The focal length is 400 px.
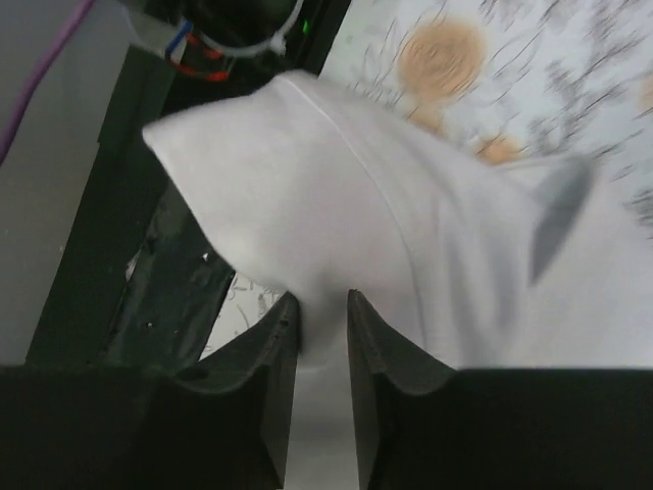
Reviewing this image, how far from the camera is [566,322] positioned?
17.2cm

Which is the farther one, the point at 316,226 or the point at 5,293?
the point at 5,293

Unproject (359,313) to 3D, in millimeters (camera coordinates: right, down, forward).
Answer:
(10, 19, 119)

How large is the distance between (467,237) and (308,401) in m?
0.112

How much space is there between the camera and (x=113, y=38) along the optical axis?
253 mm

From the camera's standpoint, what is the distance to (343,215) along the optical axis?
17.1 cm

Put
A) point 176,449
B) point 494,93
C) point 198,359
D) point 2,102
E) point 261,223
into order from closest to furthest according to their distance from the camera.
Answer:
point 176,449 < point 261,223 < point 494,93 < point 198,359 < point 2,102

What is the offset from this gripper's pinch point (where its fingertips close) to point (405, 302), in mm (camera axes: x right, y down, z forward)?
(35, 4, 24)

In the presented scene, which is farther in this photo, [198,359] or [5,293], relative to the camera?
[5,293]

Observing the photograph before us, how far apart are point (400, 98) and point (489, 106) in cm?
4.2

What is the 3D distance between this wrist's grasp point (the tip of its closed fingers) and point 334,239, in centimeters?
3.0

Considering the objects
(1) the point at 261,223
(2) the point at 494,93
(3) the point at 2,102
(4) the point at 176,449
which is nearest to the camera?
(4) the point at 176,449

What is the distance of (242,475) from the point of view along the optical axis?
0.219ft

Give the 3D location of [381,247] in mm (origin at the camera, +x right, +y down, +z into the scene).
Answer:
(23, -1, 173)

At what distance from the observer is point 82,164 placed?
26.3 cm

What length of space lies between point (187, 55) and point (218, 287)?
138 millimetres

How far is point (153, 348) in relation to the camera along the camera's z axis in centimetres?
25.0

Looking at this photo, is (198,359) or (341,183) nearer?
(341,183)

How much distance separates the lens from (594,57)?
6.89 inches

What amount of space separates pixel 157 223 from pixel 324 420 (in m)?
0.152

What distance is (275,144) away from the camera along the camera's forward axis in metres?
0.170

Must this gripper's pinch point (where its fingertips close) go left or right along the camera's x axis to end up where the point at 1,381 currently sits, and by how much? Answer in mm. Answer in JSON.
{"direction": "left", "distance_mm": 26}

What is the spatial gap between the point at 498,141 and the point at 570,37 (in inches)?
2.11

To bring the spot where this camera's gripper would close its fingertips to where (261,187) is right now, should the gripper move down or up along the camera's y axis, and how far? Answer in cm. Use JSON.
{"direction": "up", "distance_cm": 4.5}

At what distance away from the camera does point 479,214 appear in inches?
7.01

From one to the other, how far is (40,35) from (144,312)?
20.4 cm

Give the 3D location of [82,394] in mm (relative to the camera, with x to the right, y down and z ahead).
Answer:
(-20, 12, 33)
